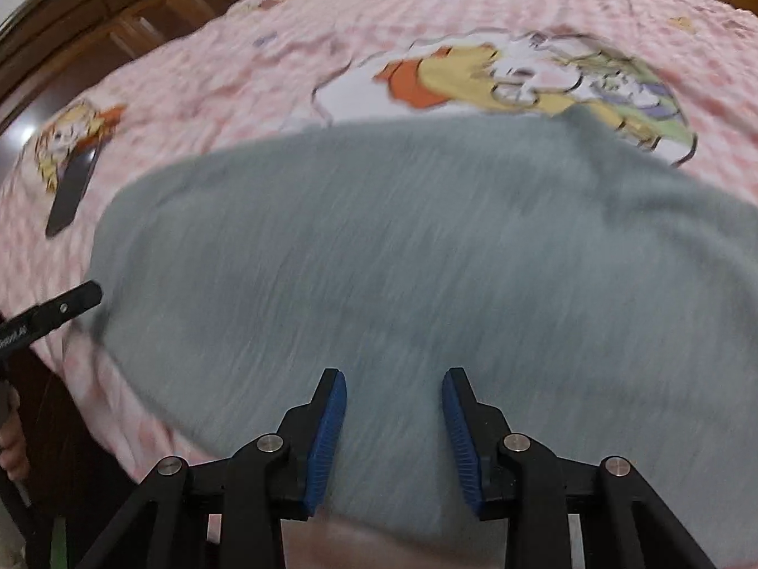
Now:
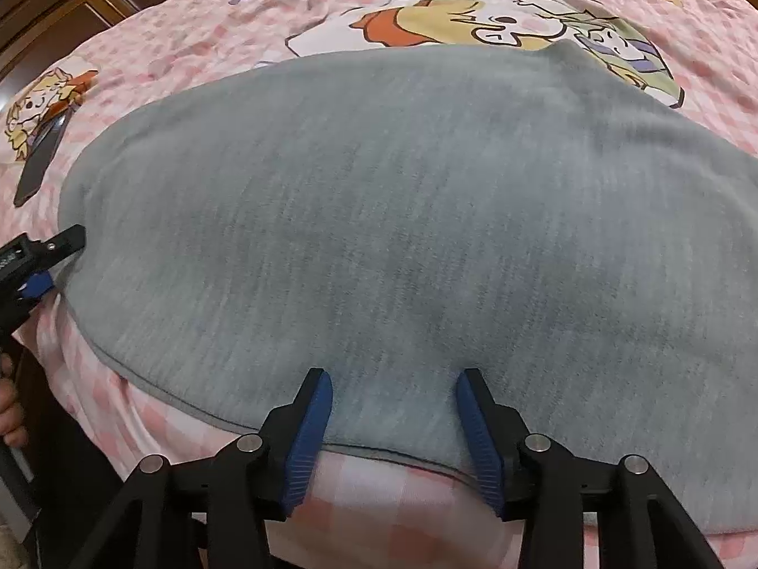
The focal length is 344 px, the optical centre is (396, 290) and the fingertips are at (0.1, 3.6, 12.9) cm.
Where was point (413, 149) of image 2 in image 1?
[440, 229]
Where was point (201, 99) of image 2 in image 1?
[234, 162]
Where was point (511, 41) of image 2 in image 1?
[530, 98]
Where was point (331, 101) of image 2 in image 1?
[362, 175]
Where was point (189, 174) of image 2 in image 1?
[229, 239]
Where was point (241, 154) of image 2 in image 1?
[279, 223]
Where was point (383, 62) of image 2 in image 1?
[410, 134]
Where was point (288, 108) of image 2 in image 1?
[321, 180]
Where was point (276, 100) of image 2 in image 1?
[309, 171]
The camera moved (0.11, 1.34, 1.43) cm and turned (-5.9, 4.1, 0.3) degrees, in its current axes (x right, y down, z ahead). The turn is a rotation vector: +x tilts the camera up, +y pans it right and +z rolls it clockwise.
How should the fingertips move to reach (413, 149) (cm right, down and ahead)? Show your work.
Same point in image 1: (440, 229)
Lens distortion: too large to triangulate
Depth by eye ≈ 12.1 cm
Right of the camera ≈ 0.6 cm
Down from the camera ≈ -5.2 cm
From the fingertips = (right, down, depth) - fingertips = (0.6, -5.2, 12.1) - (0.1, 3.6, 12.9) = (0.5, -8.8, -0.8) cm
Between the fingers? no
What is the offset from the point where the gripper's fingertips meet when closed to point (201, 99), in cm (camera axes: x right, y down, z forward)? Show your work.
Same point in image 1: (234, 162)
Lens distortion: too large to triangulate
Depth by eye ≈ 15.7 cm
Right of the camera ≈ -11.7 cm
Down from the camera ≈ -11.4 cm
From the fingertips = (right, down, depth) - fingertips = (-11.7, -11.4, 15.7) - (0.1, 3.6, 12.9) = (-11.8, -15.0, 2.8) cm
Between the fingers? no
